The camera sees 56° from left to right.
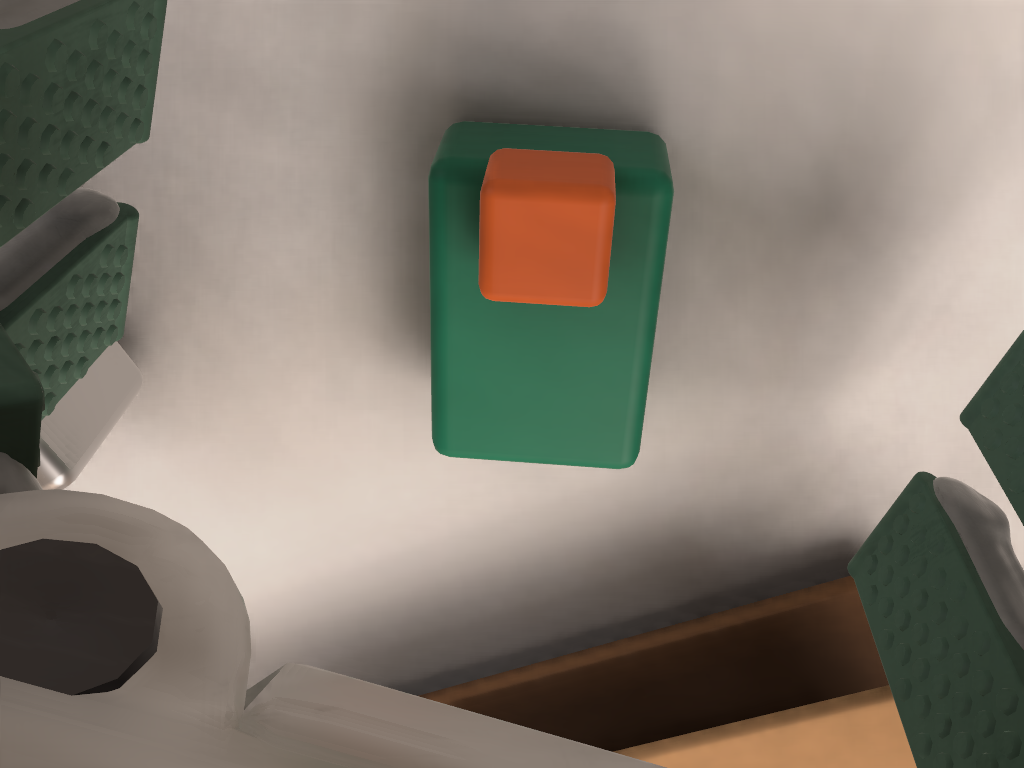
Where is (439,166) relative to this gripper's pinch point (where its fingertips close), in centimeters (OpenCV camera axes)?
(-1.6, -1.9, -0.5)

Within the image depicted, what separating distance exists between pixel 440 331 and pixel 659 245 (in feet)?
0.107

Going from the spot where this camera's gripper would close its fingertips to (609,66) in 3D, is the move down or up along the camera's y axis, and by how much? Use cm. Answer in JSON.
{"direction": "up", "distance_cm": 3.5}

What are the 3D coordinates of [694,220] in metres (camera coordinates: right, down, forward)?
(0.027, -0.025, 0.145)

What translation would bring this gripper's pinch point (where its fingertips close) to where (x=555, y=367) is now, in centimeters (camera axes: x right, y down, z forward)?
(0.0, 0.7, 0.8)

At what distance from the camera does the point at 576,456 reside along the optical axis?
14.5cm

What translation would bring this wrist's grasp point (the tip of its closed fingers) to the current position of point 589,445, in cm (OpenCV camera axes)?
(0.5, 1.8, 1.5)

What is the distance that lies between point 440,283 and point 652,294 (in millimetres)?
29

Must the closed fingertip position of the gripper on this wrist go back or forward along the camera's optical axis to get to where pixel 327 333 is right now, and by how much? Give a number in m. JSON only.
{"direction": "forward", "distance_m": 0.032}

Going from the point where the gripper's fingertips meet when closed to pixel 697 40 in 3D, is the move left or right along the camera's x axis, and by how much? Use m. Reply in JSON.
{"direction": "right", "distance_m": 0.019}

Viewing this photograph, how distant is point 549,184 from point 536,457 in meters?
0.048

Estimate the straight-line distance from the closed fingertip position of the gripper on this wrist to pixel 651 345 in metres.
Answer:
0.015

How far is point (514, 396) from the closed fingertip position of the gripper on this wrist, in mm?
17

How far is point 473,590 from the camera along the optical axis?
0.623ft

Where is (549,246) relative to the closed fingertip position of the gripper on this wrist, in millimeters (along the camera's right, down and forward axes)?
(-2, -7, -14)

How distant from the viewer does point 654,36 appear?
13.1 centimetres

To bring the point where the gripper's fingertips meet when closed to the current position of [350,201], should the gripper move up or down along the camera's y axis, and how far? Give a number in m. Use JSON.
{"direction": "up", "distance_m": 0.019}

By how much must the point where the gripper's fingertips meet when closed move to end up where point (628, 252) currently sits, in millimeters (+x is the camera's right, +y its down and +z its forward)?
(9, -8, -2)

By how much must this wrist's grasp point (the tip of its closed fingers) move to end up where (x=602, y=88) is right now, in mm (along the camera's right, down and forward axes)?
(6, -32, 7)

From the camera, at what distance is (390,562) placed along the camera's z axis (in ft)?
0.615
